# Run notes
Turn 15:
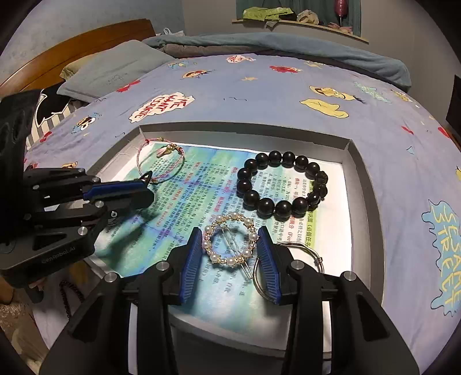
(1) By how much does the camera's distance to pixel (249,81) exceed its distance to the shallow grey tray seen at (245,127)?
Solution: 23.5 centimeters
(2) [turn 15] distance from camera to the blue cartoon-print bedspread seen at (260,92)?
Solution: 34.9 centimeters
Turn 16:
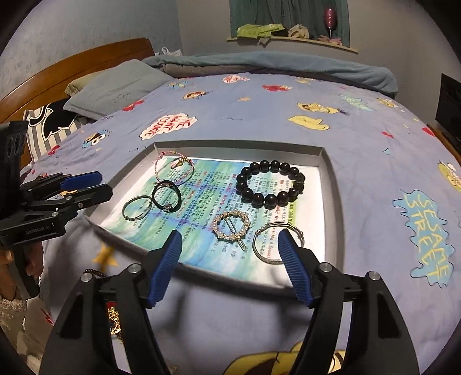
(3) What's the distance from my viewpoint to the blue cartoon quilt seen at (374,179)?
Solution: 20.0 centimeters
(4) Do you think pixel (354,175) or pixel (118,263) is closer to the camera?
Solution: Pixel (118,263)
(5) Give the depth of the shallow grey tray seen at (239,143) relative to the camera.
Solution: 25.7 centimeters
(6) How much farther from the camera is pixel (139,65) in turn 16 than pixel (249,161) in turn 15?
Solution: 74.5 centimeters
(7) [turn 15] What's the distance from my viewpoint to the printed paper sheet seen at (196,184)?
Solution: 18.0 centimeters
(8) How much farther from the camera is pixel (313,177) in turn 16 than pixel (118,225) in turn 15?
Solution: 6.6 centimeters
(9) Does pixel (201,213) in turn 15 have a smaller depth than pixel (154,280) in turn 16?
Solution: No
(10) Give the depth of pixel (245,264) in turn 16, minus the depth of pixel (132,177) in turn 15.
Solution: -5.2 centimeters
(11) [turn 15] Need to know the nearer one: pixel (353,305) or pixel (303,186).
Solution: Pixel (353,305)
